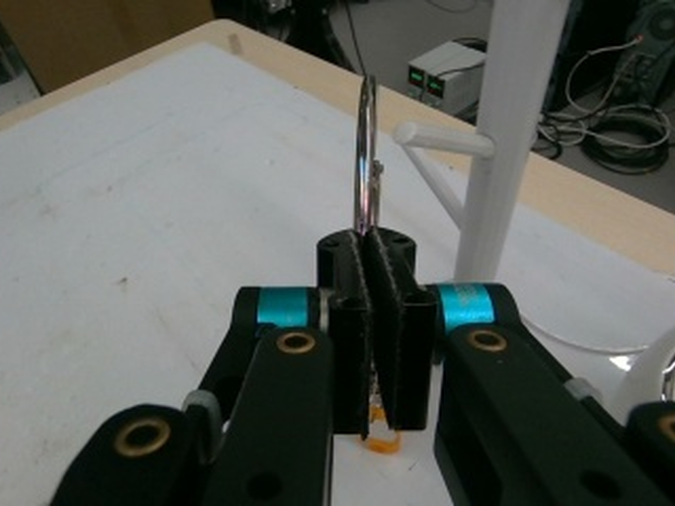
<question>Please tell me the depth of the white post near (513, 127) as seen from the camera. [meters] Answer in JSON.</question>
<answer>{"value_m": 0.151}</answer>
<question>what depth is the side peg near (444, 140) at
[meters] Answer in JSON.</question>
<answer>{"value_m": 0.140}</answer>
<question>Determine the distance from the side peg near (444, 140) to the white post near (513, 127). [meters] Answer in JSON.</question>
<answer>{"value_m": 0.028}</answer>
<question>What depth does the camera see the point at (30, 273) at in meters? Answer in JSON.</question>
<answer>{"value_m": 0.329}</answer>
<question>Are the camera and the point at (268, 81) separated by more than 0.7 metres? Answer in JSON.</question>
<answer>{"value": false}</answer>
